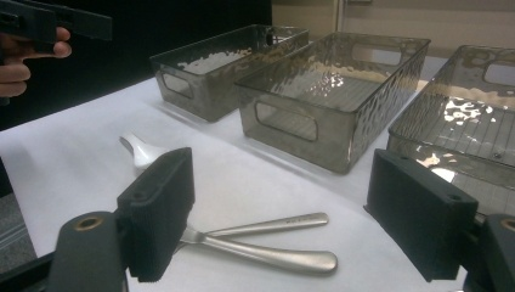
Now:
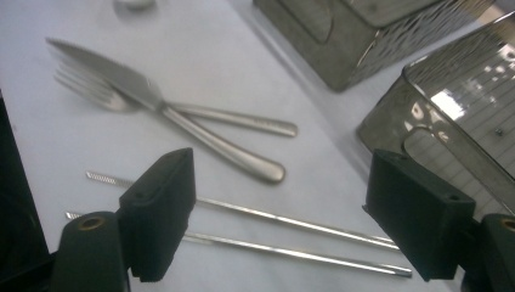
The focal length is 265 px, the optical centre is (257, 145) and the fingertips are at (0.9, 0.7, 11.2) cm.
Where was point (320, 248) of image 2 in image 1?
out of view
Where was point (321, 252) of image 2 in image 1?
out of view
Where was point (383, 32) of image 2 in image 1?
[357, 114]
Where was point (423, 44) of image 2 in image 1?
[390, 116]
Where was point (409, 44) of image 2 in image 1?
[380, 119]
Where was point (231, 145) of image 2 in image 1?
[275, 251]
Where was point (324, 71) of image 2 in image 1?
[325, 161]
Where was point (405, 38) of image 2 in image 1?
[374, 115]
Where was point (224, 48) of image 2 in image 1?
[235, 173]
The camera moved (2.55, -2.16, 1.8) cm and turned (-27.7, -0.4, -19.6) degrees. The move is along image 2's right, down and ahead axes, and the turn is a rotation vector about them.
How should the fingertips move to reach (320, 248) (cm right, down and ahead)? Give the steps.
Match in image 1: out of view, so can't triangulate
Depth ≈ 18.9 cm
Right of the camera = (x − centre x) × depth / focal length = (320 − 257) × 18.9 / 265 = 4.5 cm
Down from the camera = (y − centre y) × depth / focal length = (248 − 145) × 18.9 / 265 = 7.3 cm
From the fingertips = (right, down, depth) − fingertips = (4.5, 7.3, 18.9) − (0.9, 0.7, 11.2) = (3.6, 6.6, 7.7) cm
Is that point where the fingertips would close? no
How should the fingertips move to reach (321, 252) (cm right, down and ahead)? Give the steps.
Match in image 1: out of view, so can't triangulate
Depth ≈ 18.8 cm
Right of the camera = (x − centre x) × depth / focal length = (321 − 257) × 18.8 / 265 = 4.5 cm
Down from the camera = (y − centre y) × depth / focal length = (252 − 145) × 18.8 / 265 = 7.6 cm
From the fingertips = (right, down, depth) − fingertips = (4.5, 7.6, 18.8) − (0.9, 0.7, 11.2) = (3.6, 6.9, 7.6) cm
Is that point where the fingertips would close? no
